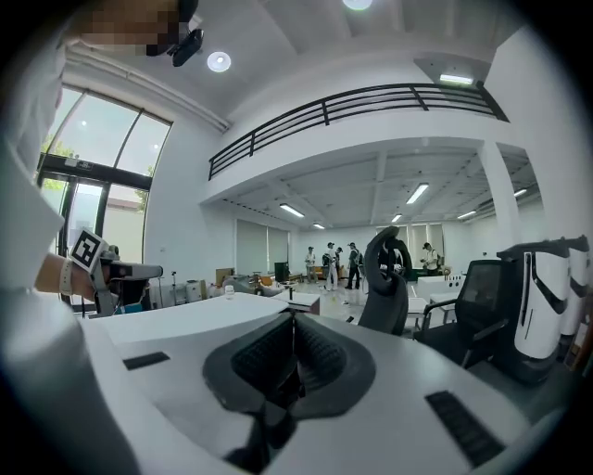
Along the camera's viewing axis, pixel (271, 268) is 5.61 meters out.
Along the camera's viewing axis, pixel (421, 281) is 2.95 meters out.
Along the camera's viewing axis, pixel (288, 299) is 1.83 meters out.
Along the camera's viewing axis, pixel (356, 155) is 1.92 meters out.
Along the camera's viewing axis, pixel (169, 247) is 2.35 meters out.
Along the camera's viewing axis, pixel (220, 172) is 2.93 meters out.
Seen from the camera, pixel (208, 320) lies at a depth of 0.63 meters.
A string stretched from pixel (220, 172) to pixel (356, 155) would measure 3.01 meters.
